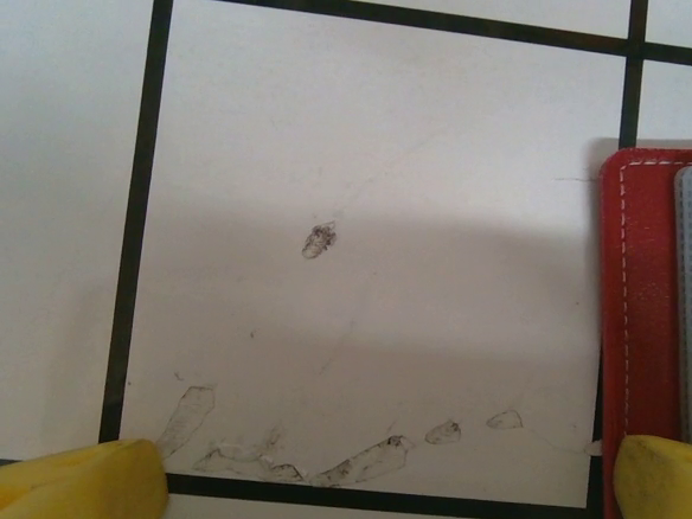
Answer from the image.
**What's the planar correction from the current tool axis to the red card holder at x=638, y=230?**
Right 5.1 centimeters, up 4.1 centimeters.

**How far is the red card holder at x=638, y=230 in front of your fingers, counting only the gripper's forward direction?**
2.0 centimeters.

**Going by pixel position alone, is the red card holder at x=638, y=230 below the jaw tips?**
No.

